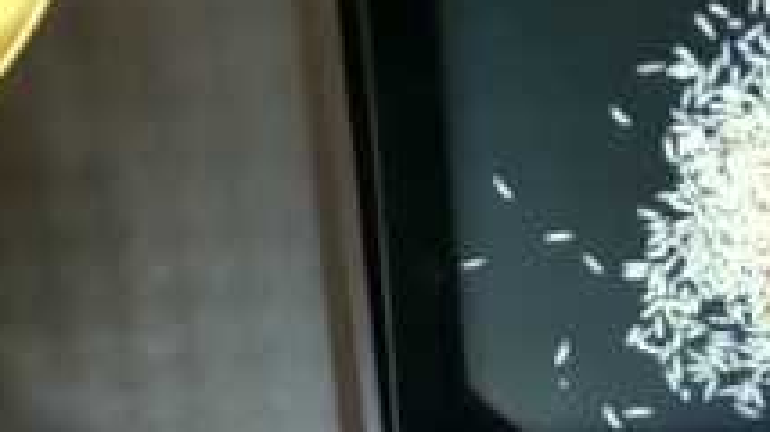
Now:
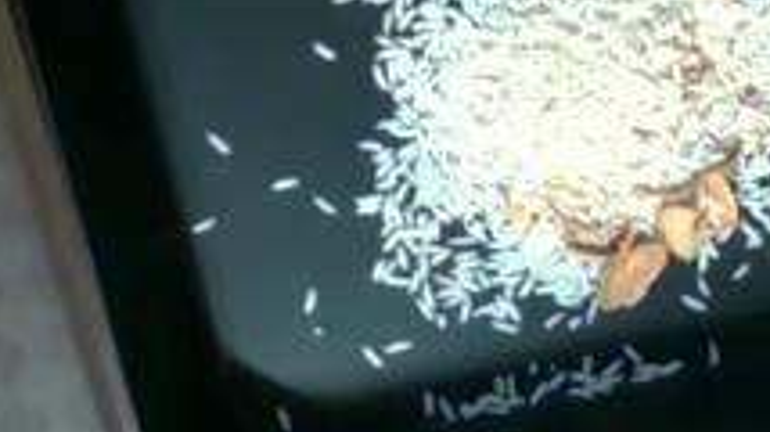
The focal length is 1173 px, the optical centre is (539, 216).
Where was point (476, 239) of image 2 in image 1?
[734, 320]
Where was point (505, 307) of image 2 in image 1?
[750, 391]
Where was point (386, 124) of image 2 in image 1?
[667, 195]
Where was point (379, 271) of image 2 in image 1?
[634, 336]
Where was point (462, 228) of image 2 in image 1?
[722, 307]
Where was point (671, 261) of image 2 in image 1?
out of view
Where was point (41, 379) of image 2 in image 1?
[292, 383]
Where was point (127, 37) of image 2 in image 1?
[436, 75]
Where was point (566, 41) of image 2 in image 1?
out of view
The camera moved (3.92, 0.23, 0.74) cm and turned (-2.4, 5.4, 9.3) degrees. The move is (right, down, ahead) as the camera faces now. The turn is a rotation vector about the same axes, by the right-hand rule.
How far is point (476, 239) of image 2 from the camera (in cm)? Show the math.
In image 1: (734, 320)
Lens distortion: small
Without the rotation = (734, 320) rotated by (2.4, -5.4, -9.3) degrees = (632, 246)
Shift in x = 632 - 476 = 156 px
Pixels from centre = 632 - 539 = 93 px
Depth = (focal length * move right - pixels from centre * move ahead) / shift = (1173 * 3.92 - 93 * 0.74) / 156 = (4598.16 - 68.82) / 156 = 4529.34 / 156 = 29.0 cm
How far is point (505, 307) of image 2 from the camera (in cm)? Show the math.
In image 1: (750, 391)
Lens distortion: small
Without the rotation = (750, 391) rotated by (2.4, -5.4, -9.3) degrees = (658, 312)
Shift in x = 658 - 505 = 153 px
Pixels from centre = 658 - 539 = 119 px
Depth = (focal length * move right - pixels from centre * move ahead) / shift = (1173 * 3.92 - 119 * 0.74) / 153 = (4598.16 - 88.06) / 153 = 4510.1 / 153 = 29.5 cm
